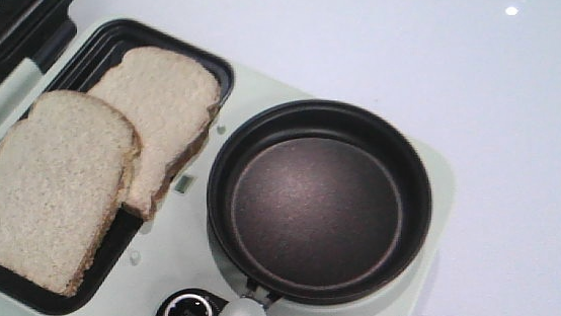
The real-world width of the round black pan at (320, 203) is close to 159 mm.
